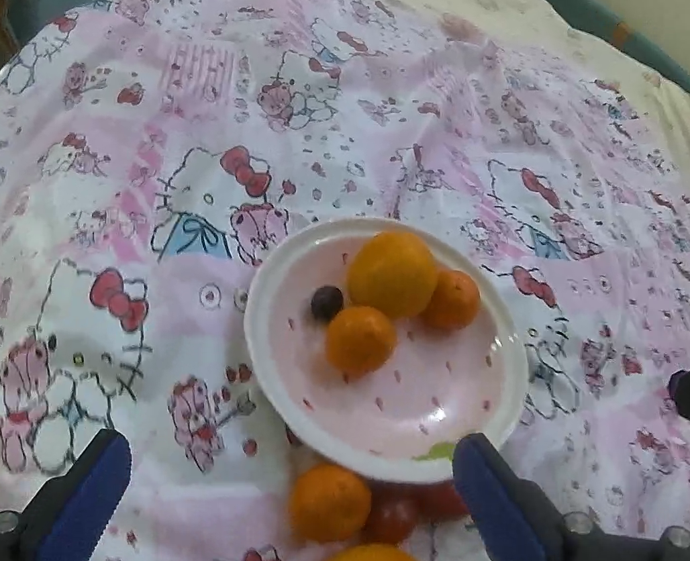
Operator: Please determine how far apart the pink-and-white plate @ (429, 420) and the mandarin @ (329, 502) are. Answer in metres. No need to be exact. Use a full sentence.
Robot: The direct distance between the pink-and-white plate @ (429, 420) and the mandarin @ (329, 502) works out to 0.10 m.
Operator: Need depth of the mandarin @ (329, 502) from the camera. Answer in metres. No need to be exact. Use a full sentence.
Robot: In camera coordinates, the mandarin @ (329, 502) has a depth of 0.18 m.
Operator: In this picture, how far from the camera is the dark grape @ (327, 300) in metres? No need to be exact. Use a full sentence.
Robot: The depth of the dark grape @ (327, 300) is 0.27 m.
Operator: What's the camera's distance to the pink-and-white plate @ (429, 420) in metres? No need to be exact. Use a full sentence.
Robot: Relative to the camera, the pink-and-white plate @ (429, 420) sits at a depth of 0.26 m.
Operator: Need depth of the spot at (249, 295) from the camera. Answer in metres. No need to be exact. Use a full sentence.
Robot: The spot at (249, 295) has a depth from the camera of 0.25 m.
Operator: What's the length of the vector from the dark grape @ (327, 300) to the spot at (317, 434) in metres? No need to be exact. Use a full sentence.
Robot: The spot at (317, 434) lies at a distance from the dark grape @ (327, 300) of about 0.09 m.
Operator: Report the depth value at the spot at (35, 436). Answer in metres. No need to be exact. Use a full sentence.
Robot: Looking through the camera, the spot at (35, 436) is about 0.17 m away.
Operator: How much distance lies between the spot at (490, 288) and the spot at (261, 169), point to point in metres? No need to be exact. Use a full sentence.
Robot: The distance from the spot at (490, 288) to the spot at (261, 169) is 0.21 m.
